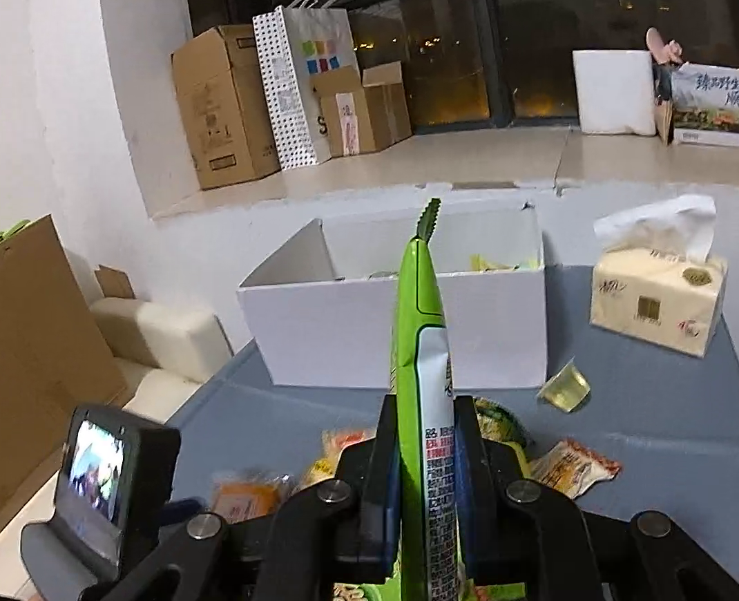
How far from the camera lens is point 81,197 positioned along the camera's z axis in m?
1.095

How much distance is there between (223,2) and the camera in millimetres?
1056

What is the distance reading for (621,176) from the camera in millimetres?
460

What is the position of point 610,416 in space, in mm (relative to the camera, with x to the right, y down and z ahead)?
(197, 98, 302)

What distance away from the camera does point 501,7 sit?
2.743 feet

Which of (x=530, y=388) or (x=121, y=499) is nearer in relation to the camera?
(x=121, y=499)

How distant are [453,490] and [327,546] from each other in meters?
0.035

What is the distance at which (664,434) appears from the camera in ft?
0.873

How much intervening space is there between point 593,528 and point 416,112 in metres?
1.173

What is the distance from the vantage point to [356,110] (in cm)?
90.3

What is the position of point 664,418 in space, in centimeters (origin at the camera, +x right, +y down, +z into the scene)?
(24.0, 10.0, 27.9)

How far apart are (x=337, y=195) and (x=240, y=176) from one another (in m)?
0.445

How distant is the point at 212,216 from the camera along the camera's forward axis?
82.2 centimetres

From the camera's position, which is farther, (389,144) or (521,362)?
(389,144)

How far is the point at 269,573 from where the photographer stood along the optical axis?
0.180 feet

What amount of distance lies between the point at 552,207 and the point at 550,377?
0.249 metres

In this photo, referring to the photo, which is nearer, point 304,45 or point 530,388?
point 530,388

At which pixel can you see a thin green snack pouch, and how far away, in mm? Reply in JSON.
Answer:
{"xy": [422, 375], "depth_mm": 97}
